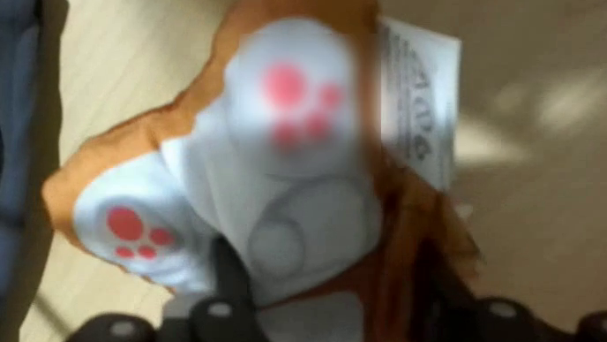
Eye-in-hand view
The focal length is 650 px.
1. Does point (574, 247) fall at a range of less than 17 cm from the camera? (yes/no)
no
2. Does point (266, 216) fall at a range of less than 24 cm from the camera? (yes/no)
yes
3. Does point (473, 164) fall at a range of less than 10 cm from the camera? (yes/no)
no
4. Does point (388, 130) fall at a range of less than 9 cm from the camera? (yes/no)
no
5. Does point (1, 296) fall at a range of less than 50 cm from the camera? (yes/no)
yes
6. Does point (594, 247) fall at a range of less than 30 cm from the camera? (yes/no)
yes
